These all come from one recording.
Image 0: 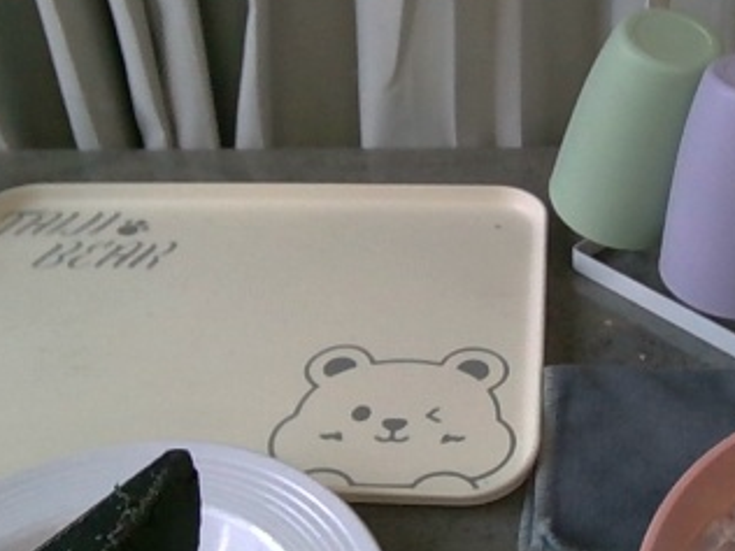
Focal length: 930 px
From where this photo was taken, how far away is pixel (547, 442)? approx. 0.407 metres
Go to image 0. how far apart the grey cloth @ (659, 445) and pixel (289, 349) approx. 0.204 metres
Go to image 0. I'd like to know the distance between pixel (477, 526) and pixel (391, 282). approx. 0.192 metres
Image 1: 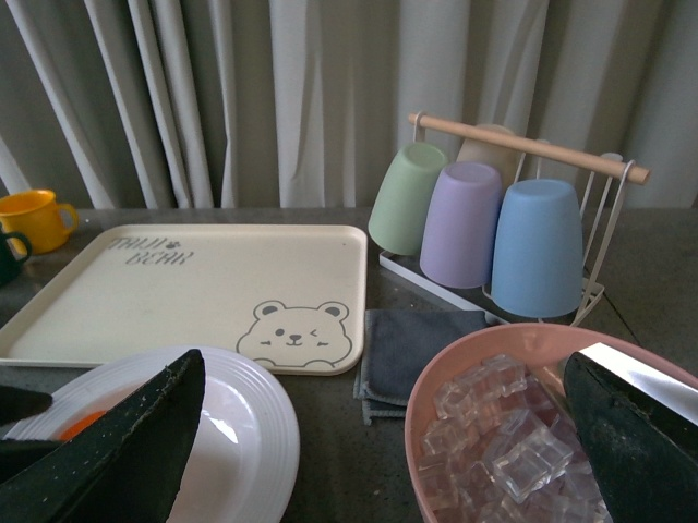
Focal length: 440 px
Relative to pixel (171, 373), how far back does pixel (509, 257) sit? approx. 0.280 metres
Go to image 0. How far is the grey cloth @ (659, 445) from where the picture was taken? approx. 0.394 metres
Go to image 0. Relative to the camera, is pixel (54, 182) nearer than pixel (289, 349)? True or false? false
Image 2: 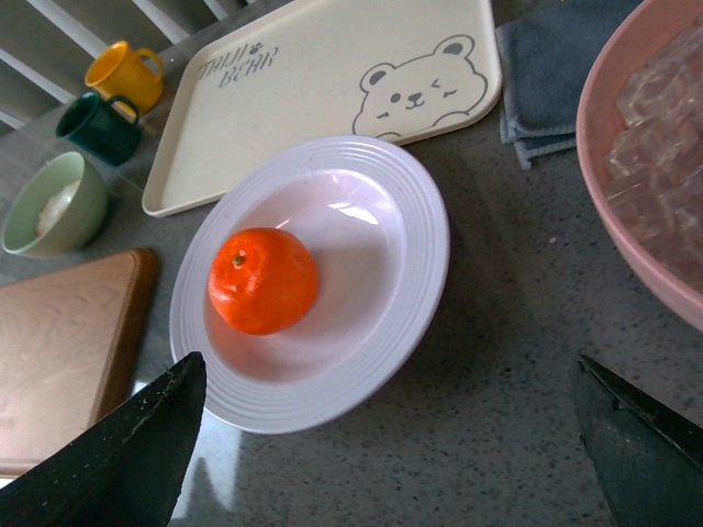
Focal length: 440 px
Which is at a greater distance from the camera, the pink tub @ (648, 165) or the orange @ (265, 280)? the orange
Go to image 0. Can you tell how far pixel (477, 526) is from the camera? approx. 0.388 metres
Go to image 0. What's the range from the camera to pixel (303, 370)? approx. 0.487 metres
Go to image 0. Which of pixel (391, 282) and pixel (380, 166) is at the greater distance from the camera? pixel (380, 166)
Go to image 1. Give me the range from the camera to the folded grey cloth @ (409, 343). approx. 0.411 metres
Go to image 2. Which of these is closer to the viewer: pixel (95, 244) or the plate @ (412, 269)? the plate @ (412, 269)
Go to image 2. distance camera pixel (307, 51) approx. 0.470 metres
